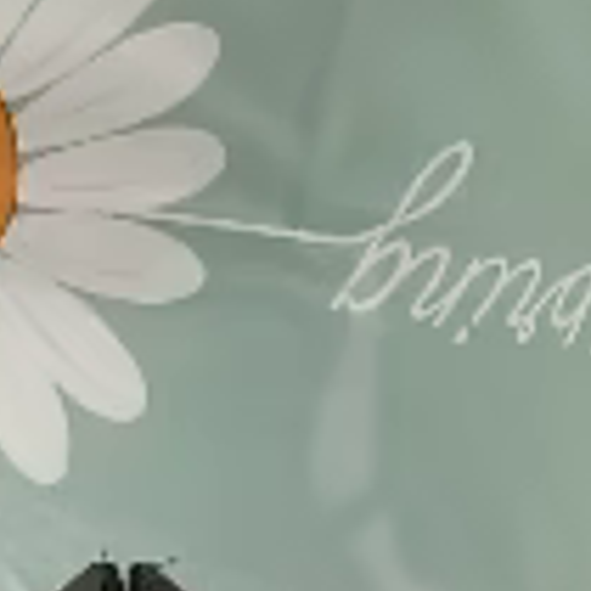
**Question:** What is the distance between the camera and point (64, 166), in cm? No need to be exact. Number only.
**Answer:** 22

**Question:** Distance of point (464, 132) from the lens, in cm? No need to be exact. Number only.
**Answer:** 28

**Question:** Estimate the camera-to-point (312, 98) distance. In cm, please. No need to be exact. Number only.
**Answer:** 25

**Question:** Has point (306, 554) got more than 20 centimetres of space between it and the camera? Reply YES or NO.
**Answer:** YES.

